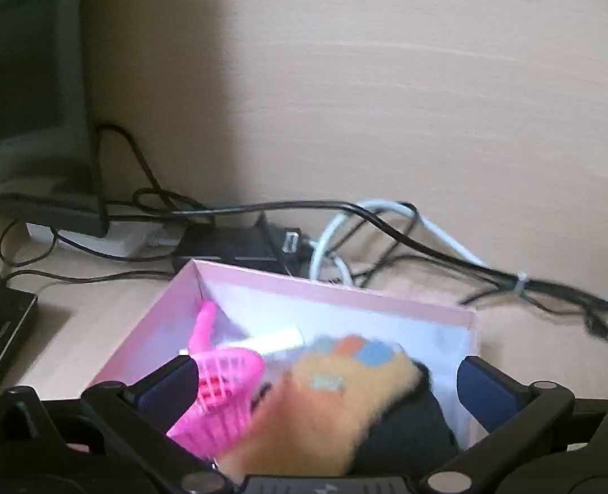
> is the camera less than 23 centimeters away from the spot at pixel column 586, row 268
no
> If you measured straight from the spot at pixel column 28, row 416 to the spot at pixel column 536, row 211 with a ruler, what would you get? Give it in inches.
Around 13.2 inches, point to point.
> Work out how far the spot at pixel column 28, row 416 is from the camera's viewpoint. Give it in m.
Approximately 0.066 meters.
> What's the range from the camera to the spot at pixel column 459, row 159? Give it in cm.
Looks like 29.8 centimeters.
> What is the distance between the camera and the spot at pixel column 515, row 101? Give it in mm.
It's roughly 260 millimeters from the lens.
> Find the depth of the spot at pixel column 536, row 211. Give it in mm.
Looks like 293 millimeters.
